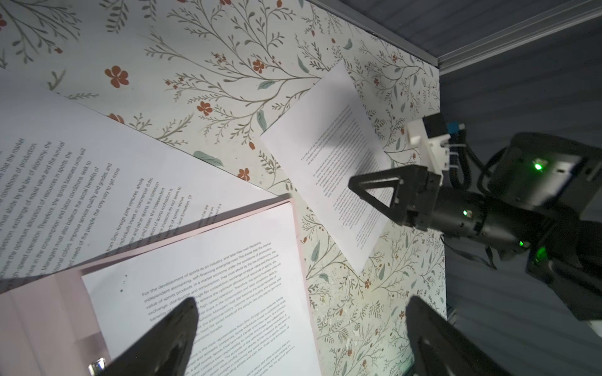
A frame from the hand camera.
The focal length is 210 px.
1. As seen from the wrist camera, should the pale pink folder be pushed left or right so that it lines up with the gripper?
Right.
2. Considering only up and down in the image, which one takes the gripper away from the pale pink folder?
Up.
